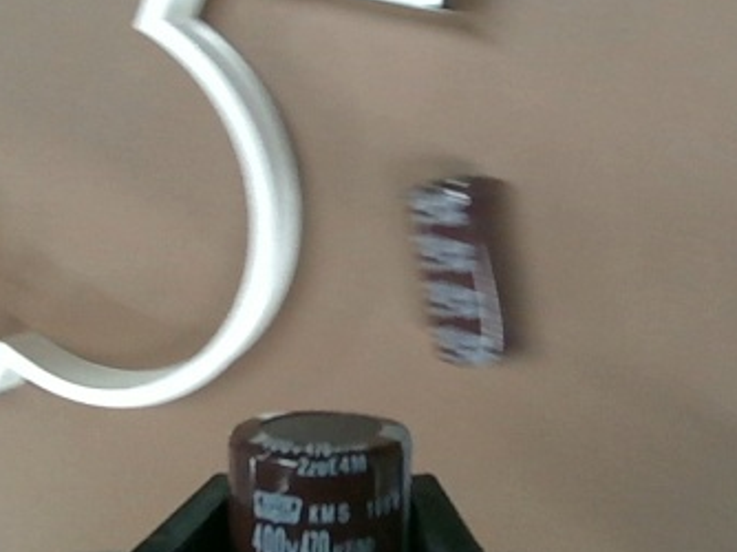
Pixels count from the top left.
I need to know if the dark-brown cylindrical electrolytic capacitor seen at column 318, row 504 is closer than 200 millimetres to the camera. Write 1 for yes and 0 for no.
1
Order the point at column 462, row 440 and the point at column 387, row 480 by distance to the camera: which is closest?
point at column 387, row 480
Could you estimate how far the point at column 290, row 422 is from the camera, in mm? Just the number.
149
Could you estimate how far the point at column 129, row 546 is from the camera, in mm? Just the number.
393
